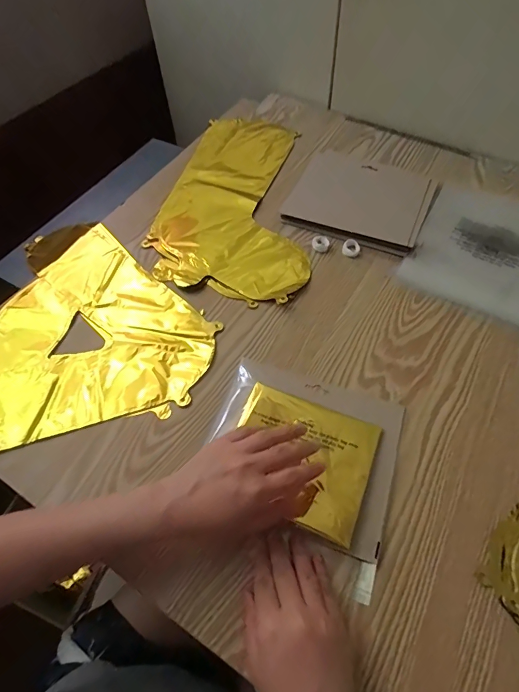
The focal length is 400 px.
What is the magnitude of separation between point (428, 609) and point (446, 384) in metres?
0.226

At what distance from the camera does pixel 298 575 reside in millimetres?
329

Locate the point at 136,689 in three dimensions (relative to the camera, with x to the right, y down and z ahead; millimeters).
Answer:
(-118, 330, 385)

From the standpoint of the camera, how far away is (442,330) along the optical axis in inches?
19.59

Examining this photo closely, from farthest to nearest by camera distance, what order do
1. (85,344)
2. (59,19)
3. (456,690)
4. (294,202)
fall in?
(59,19) > (294,202) > (85,344) > (456,690)

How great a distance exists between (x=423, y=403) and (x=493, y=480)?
3.85 inches

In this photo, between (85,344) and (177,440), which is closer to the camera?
(177,440)

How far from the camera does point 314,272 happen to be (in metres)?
0.554

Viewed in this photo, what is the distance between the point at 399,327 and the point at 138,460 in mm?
346

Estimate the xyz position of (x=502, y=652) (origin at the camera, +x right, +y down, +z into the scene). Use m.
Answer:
(0.196, 0.247, 0.322)

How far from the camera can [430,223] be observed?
58.9cm

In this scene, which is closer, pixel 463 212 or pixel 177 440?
pixel 177 440

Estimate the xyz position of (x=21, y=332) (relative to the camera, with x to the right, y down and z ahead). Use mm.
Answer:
(-307, -18, 516)

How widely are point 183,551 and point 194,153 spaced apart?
2.087 ft

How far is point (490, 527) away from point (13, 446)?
1.601ft

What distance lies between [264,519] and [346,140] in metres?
0.673

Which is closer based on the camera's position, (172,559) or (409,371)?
(172,559)

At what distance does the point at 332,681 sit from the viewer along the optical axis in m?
0.279

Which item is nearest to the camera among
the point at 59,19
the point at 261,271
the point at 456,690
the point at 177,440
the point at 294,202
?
the point at 456,690

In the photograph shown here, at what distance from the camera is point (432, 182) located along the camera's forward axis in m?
0.642

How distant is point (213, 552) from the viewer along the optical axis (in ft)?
1.205

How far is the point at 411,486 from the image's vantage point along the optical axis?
0.394m

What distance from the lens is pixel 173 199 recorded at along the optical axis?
0.650 m
